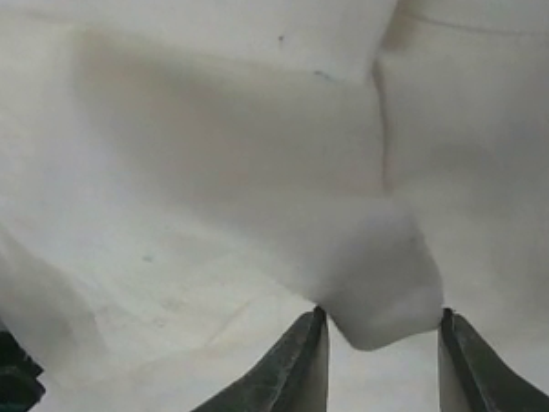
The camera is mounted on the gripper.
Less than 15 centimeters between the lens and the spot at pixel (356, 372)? Nope
